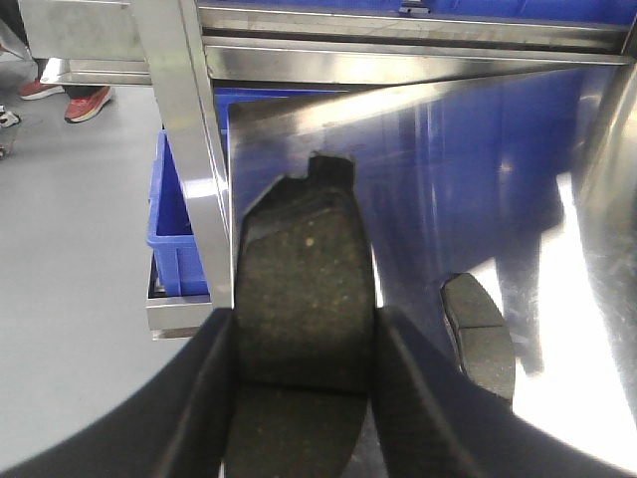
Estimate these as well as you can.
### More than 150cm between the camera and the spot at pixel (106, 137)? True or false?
true

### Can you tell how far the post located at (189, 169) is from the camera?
about 64.1cm

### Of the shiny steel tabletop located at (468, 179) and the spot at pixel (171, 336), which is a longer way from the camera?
the spot at pixel (171, 336)

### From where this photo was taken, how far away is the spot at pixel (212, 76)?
about 57.4cm

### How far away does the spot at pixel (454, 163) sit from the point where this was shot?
about 50.0cm

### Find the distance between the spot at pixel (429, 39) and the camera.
about 63.7cm

